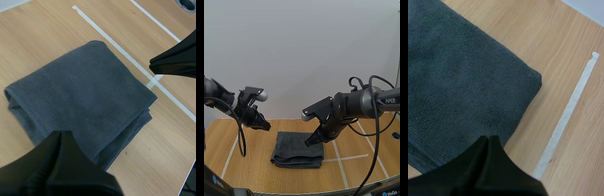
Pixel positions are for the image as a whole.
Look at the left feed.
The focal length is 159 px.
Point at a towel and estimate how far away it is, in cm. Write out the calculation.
Position in the image: (81, 90)
Edge pixels: (42, 67), (123, 149)
Apparent size = sqrt((123 - 42)^2 + (149 - 67)^2) = 115 px
True size: about 18.7 cm
Depth = focal length * true size / apparent size = 159 * 18.7 / 115 = 25.9 cm
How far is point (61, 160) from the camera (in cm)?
7.2
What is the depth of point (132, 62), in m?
0.358
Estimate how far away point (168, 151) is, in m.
0.281
